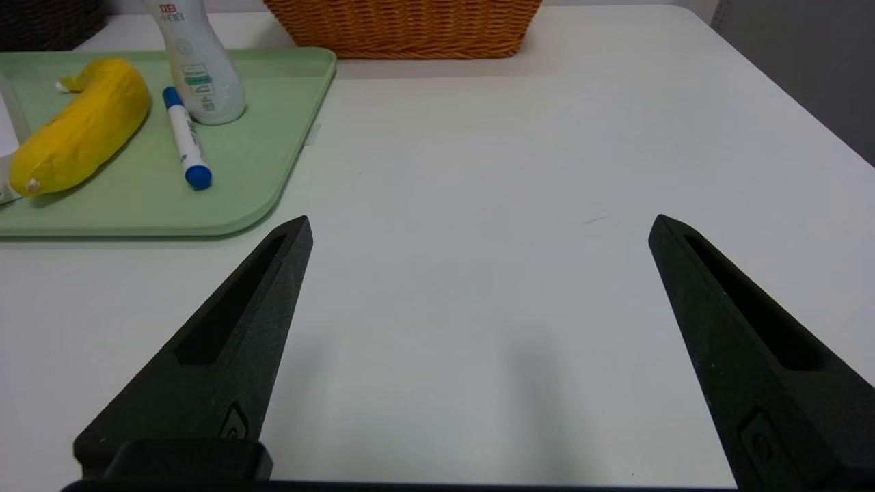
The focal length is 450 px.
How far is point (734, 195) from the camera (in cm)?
28.5
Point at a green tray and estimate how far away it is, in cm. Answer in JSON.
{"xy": [135, 200], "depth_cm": 29.1}
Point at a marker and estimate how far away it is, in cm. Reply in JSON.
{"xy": [199, 176], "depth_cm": 28.9}
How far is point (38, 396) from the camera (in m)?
0.198
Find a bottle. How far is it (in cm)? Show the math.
Position in the image: (208, 83)
Endpoints: (170, 68), (220, 44)
Span in the image = sqrt((220 - 170)^2 + (68 - 44)^2) = 55 px
Real span ≈ 4.0 cm
Distance = focal length * real span / span in the image = 450 * 4.0 / 55 = 32.7 cm
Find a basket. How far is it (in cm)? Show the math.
Position in the image: (363, 28)
Endpoints: (285, 29), (527, 29)
Span in the image = 527 - 285 = 242 px
Real span ≈ 23.2 cm
Distance = focal length * real span / span in the image = 450 * 23.2 / 242 = 43.1 cm
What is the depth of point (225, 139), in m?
0.343
